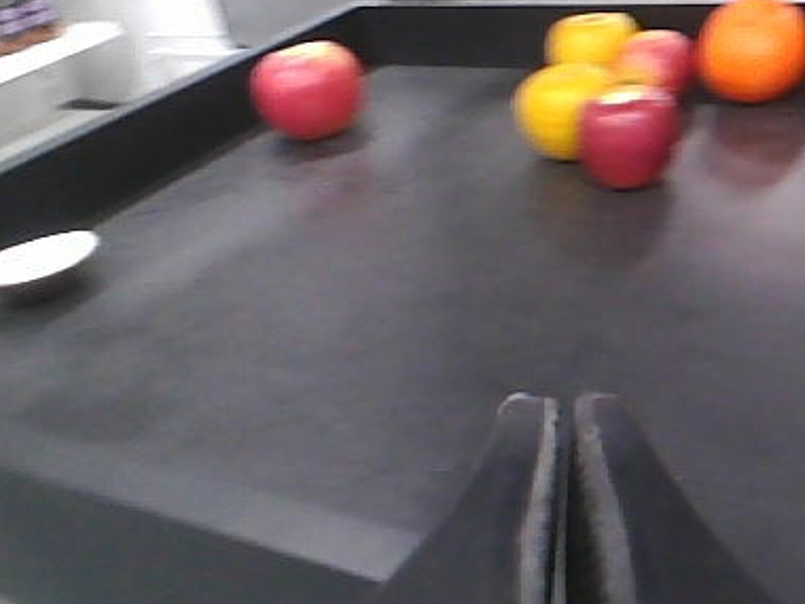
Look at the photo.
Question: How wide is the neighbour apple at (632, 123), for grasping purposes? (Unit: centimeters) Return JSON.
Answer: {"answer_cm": 7}

